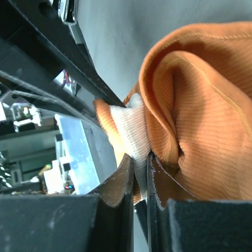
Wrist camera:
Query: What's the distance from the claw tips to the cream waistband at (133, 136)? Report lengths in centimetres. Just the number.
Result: 3.7
